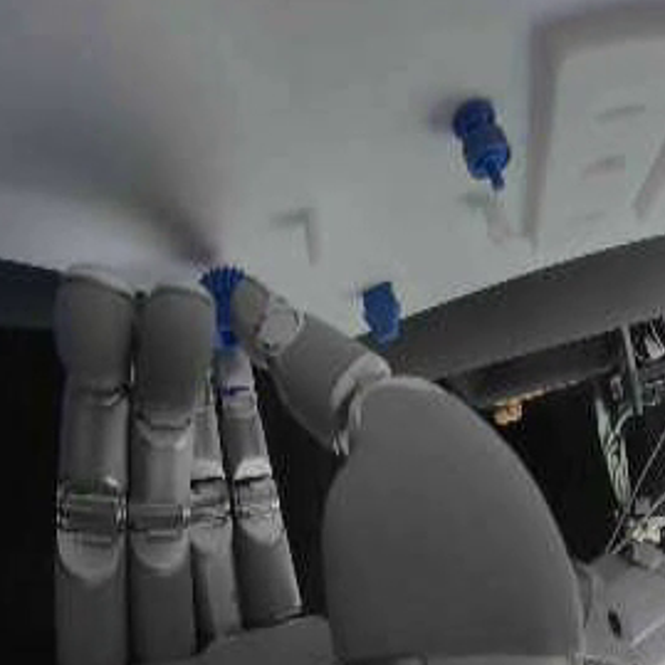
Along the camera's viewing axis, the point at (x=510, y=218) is 15.1 cm out.
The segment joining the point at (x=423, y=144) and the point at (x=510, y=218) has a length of 7.3 cm.
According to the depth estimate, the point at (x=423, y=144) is 10.5 cm from the camera.
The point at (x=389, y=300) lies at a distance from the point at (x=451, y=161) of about 8.4 cm.
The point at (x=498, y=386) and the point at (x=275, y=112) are 124.9 cm apart.
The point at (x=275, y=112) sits 8.4 cm from the camera.
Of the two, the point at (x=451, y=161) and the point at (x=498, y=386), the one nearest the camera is the point at (x=451, y=161).
